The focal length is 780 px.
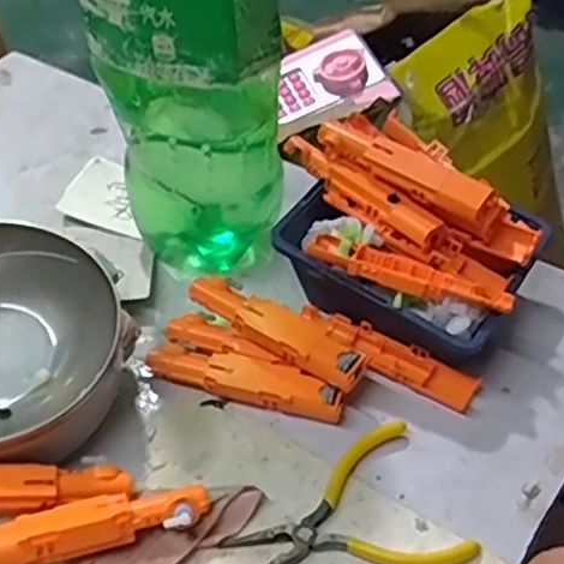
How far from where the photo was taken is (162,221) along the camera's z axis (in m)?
0.513

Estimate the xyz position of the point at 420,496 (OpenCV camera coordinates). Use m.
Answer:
(0.074, 0.115, 0.416)

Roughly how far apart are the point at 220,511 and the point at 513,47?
17.26 inches

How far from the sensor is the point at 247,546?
0.397 metres

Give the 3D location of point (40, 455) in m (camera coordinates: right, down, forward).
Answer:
(-0.125, 0.090, 0.402)

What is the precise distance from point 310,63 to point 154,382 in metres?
0.439

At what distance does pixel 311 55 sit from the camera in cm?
80.1

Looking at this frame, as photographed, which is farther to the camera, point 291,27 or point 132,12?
point 291,27

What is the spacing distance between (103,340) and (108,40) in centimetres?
16.2

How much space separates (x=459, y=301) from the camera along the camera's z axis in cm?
44.0

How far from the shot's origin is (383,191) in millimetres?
470

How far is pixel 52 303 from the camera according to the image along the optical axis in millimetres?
455

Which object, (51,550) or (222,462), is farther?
(222,462)

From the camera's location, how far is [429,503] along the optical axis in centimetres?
41.3

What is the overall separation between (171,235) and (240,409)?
5.09 inches

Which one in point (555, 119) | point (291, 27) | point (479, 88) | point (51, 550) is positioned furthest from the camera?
point (555, 119)

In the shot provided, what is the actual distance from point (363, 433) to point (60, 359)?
0.177 metres

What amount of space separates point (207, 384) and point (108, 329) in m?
0.066

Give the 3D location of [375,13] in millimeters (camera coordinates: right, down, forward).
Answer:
(93, -268, 799)

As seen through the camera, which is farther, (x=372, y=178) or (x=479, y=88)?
(x=479, y=88)

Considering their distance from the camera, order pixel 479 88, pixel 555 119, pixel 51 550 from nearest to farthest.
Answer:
pixel 51 550 → pixel 479 88 → pixel 555 119

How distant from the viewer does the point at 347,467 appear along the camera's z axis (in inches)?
16.73

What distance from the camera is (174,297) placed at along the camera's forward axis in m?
0.521
